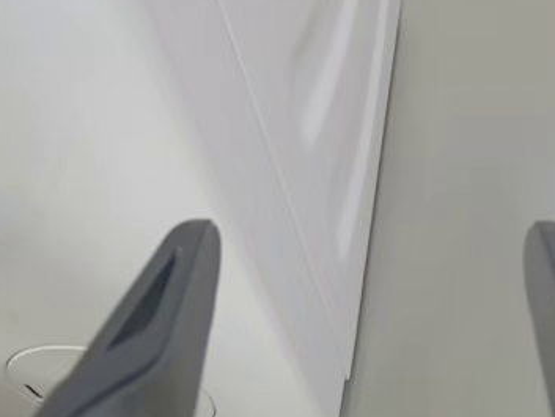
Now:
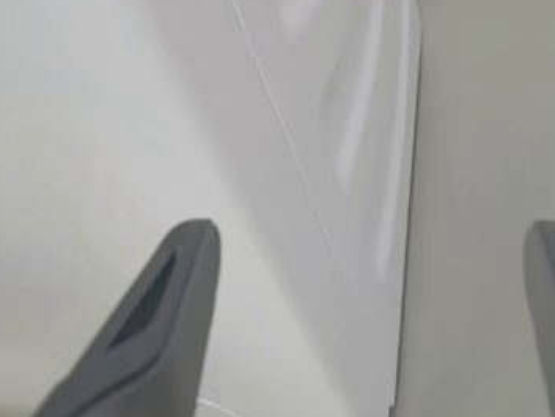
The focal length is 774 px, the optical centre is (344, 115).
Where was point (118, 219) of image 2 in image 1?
[67, 170]
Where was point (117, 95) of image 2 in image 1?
[68, 34]
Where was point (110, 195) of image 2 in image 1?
[59, 144]
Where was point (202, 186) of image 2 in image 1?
[156, 139]
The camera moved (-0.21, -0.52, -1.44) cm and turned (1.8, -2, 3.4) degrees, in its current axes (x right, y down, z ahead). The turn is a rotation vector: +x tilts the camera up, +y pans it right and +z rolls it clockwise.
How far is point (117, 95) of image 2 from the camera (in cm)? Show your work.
In image 1: (68, 34)
Lens distortion: small
Corrected for the turn = (68, 34) rotated by (-1.8, 2, -3.4) degrees = (95, 75)
Disparity in x = 95 − 117 = -22 px
Pixels from centre = 95 − 344 = -249 px
Depth = (focal length × move right − pixels from centre × move ahead) ÷ disparity = (774 × (-0.21) − (-249) × (-1.44)) ÷ (-22) = (-162.54 − 358.56) ÷ (-22) = -521.1 ÷ (-22) = 23.7 cm
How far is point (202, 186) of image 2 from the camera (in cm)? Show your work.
In image 1: (156, 139)
Lens distortion: small
Corrected for the turn = (156, 139) rotated by (-1.8, 2, -3.4) degrees = (187, 173)
Disparity in x = 187 − 202 = -15 px
Pixels from centre = 187 − 344 = -157 px
Depth = (focal length × move right − pixels from centre × move ahead) ÷ disparity = (774 × (-0.21) − (-157) × (-1.44)) ÷ (-15) = (-162.54 − 226.08) ÷ (-15) = -388.62 ÷ (-15) = 25.9 cm
